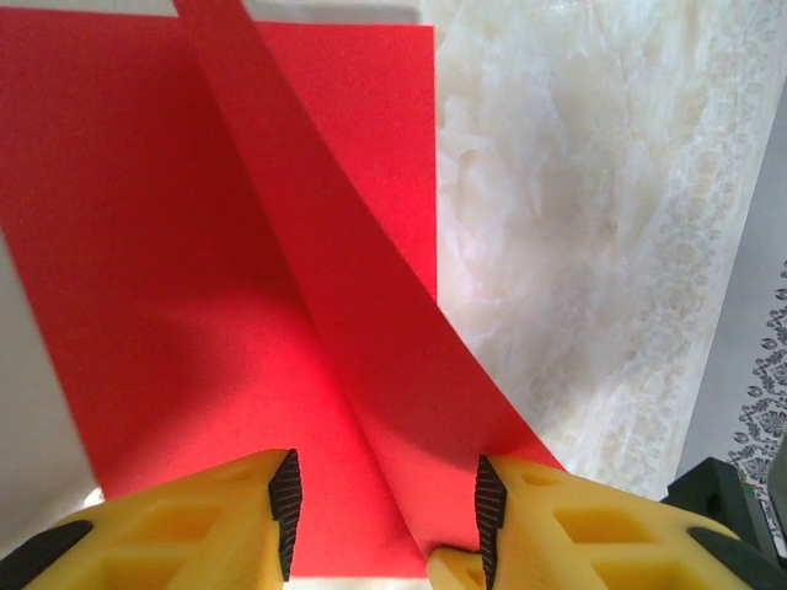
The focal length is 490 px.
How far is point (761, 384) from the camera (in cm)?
56.4
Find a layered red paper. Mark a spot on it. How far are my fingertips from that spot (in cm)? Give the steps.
Where the fingertips would meet: pixel (389, 475), depth ≈ 9.4 cm
Layered red paper: pixel (217, 181), depth ≈ 9.5 cm
Ahead = object depth − fingertip depth = 9.5 − 9.4 = 0.1 cm
Right of the fingertips ≈ -3.4 cm
Down from the fingertips ≈ -5.7 cm
Straight-line distance = √(ahead² + right² + down²) = √(0.1² + (-3.4)² + (-5.7)²) = 6.6 cm
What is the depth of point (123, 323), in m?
0.088
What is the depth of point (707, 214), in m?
0.387
